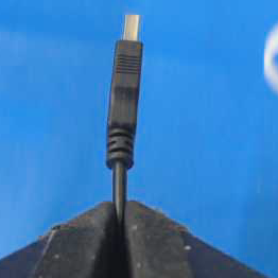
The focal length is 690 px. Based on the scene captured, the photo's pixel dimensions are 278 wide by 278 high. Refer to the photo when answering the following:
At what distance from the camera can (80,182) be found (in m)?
0.252

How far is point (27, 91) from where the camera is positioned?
27.1cm

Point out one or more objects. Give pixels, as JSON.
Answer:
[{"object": "wire", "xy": [123, 101]}]

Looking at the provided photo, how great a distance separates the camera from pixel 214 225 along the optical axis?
9.51 inches

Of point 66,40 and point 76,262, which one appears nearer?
point 76,262

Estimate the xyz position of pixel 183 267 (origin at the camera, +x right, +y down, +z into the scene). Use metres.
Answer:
(0.006, 0.018, 0.097)

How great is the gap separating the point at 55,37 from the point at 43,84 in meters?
0.022

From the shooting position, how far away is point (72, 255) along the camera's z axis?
0.342 ft

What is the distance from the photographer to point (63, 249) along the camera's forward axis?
4.22 inches

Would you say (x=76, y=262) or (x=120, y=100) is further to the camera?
(x=120, y=100)

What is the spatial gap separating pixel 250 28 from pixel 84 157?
3.35 inches

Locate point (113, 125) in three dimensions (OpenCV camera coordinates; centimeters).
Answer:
(-0.6, -0.3, 16.4)

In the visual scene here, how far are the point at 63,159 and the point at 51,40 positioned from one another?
0.054m

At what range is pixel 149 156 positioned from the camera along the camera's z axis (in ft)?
0.837

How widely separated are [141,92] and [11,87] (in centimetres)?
5.1

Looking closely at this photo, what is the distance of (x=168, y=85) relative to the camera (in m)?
0.269

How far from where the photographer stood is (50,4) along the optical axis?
289 millimetres

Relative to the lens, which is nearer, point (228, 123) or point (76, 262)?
point (76, 262)
